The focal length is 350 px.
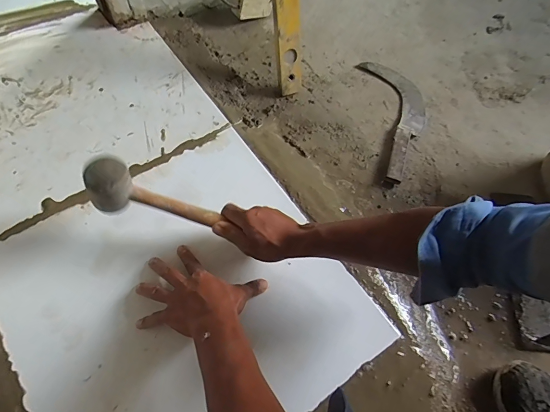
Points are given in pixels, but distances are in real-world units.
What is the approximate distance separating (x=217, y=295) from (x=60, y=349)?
25.2cm

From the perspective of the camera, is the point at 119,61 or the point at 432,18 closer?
the point at 119,61

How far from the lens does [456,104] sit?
82.8 centimetres

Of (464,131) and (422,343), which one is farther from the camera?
(464,131)

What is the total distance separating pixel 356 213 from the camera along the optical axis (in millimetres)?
678

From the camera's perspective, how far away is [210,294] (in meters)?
0.46

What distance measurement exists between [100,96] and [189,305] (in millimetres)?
513

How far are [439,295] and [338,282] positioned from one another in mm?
180

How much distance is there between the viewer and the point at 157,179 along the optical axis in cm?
64.7

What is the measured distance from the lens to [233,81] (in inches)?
30.78

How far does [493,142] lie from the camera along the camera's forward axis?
77.5 centimetres

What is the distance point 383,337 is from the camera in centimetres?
54.1

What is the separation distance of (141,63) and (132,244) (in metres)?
0.43

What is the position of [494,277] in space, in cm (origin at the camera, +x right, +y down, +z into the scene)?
(23.2, 7.6, 37.2)

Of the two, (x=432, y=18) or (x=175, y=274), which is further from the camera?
(x=432, y=18)

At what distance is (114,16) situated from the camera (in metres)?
0.80

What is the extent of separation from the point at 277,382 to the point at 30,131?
0.64 meters

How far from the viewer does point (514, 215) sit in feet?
1.18

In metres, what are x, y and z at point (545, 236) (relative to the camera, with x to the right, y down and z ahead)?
(0.241, 0.028, 0.312)

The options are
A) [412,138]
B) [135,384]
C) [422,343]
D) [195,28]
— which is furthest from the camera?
[195,28]

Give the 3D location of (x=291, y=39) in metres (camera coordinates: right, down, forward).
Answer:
(0.034, -0.350, 0.736)

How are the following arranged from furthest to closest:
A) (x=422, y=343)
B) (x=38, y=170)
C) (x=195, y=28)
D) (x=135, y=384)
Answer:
(x=195, y=28) > (x=38, y=170) > (x=422, y=343) > (x=135, y=384)

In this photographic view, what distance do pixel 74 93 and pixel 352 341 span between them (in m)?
0.72
